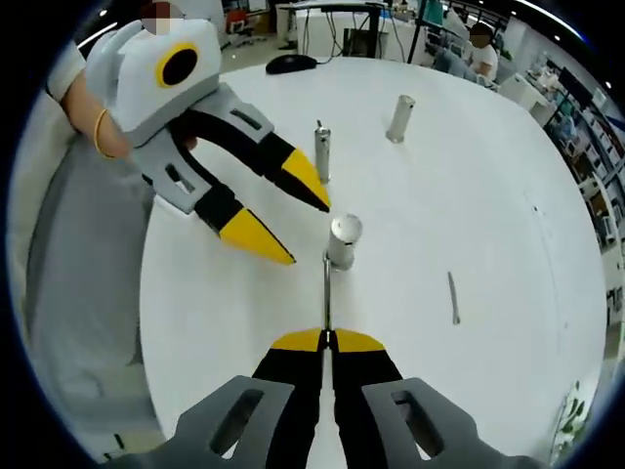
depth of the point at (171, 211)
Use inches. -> 7.9
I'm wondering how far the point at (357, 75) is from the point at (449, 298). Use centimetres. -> 42.3
